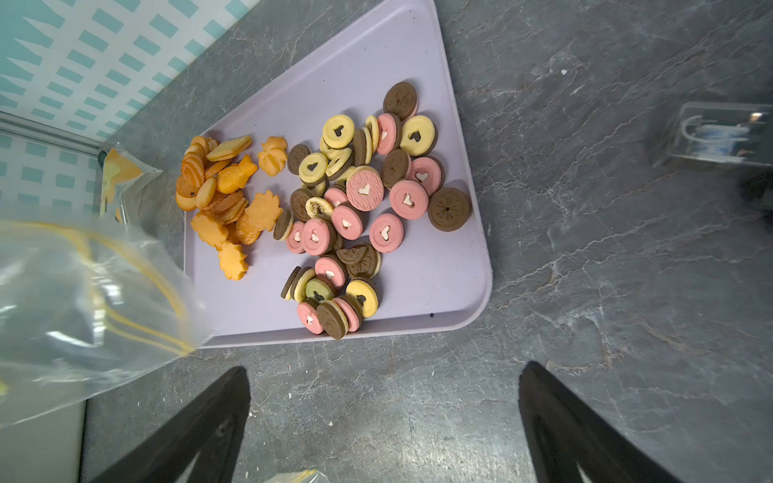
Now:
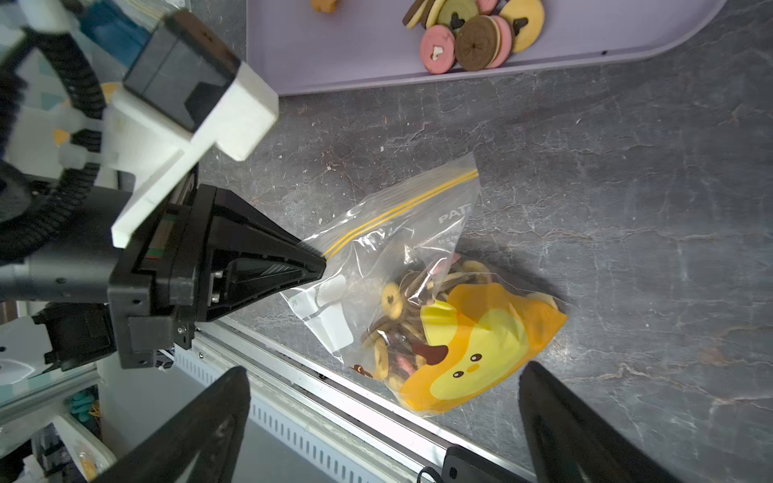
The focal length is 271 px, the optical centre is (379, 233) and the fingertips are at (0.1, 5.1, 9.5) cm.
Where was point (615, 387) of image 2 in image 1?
out of view
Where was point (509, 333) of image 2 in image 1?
out of view
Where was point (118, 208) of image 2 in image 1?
out of view
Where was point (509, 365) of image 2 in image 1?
out of view
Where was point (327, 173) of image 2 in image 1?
[249, 419]
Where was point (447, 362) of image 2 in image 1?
out of view
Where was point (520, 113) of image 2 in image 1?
[388, 364]
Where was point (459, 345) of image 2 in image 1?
out of view
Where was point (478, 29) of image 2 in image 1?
[325, 314]
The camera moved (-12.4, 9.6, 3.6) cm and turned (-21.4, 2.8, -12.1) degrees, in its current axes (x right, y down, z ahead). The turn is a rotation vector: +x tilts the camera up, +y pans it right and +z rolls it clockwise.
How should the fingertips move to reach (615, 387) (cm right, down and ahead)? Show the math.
Match in image 1: out of view, so can't triangulate
Depth ≈ 19.7 cm
Right of the camera ≈ 17.2 cm
Down from the camera ≈ 10.5 cm
From the fingertips = (right, down, depth) − fingertips = (17.2, 10.5, 19.7) − (0.1, 5.1, 9.5) = (17.1, 5.4, 10.2) cm
Between the fingers? no
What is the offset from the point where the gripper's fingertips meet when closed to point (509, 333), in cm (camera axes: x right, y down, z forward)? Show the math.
Match in image 1: out of view, so can't triangulate
Depth ≈ 15.8 cm
Right of the camera ≈ 7.6 cm
Down from the camera ≈ 5.4 cm
From the fingertips = (right, down, depth) − fingertips = (7.6, 5.4, 15.8) − (0.1, 5.1, 9.5) = (7.5, 0.3, 6.3) cm
Between the fingers? no
